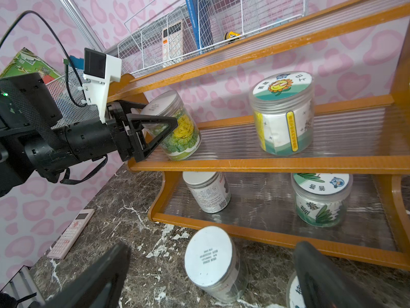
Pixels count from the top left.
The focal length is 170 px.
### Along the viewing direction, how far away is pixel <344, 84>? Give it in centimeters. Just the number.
48.7

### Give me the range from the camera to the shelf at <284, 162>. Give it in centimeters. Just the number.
25.2

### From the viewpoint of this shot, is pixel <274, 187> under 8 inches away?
No

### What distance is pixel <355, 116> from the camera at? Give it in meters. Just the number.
0.268

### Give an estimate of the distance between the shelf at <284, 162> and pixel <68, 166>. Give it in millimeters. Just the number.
327

